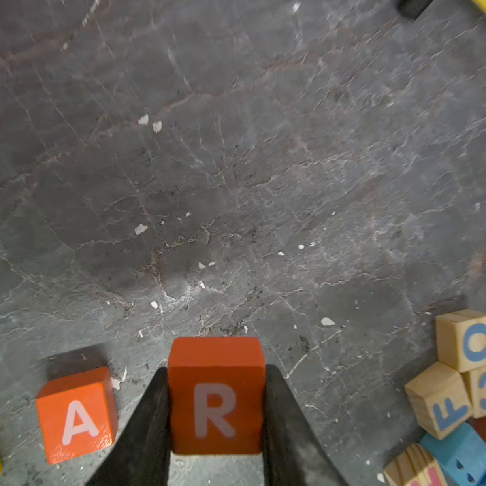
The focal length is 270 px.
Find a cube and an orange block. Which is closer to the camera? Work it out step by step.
Cube: pixel (465, 328), depth ≈ 17.0 cm
Orange block: pixel (214, 367), depth ≈ 8.1 cm
Depths: 8.1 < 17.0
Closer: orange block
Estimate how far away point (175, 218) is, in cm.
14.7
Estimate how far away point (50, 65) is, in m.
0.134
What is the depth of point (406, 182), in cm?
17.7
